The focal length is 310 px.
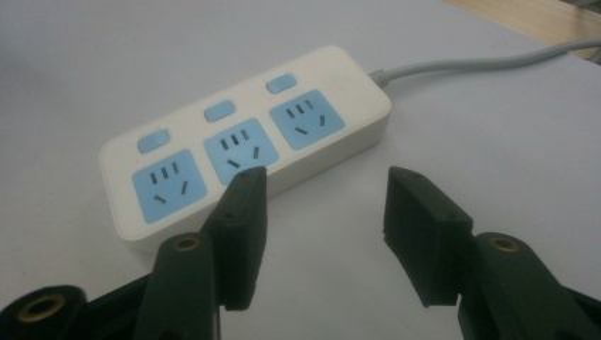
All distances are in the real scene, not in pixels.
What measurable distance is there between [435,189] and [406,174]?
0.01 m

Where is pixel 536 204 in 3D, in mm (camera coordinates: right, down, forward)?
(137, 20, 177)

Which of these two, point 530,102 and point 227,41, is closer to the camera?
point 530,102

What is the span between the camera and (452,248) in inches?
2.83

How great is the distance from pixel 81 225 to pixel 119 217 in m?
0.05

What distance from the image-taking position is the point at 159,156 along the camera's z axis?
171 millimetres

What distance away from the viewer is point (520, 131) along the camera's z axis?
0.20 m

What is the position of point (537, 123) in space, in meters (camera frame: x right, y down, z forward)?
(0.158, -0.031, 0.202)

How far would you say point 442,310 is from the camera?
0.15m

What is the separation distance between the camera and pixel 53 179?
0.668ft

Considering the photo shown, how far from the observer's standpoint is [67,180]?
7.95 inches

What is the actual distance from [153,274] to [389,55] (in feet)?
0.76

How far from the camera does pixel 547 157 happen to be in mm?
191

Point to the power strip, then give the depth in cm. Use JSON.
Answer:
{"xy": [241, 142], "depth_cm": 17.1}

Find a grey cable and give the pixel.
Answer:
(481, 60)

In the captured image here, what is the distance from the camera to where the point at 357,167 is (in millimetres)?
194

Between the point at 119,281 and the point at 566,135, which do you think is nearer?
the point at 119,281

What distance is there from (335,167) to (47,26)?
0.982 ft

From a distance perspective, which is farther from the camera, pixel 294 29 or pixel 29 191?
pixel 294 29
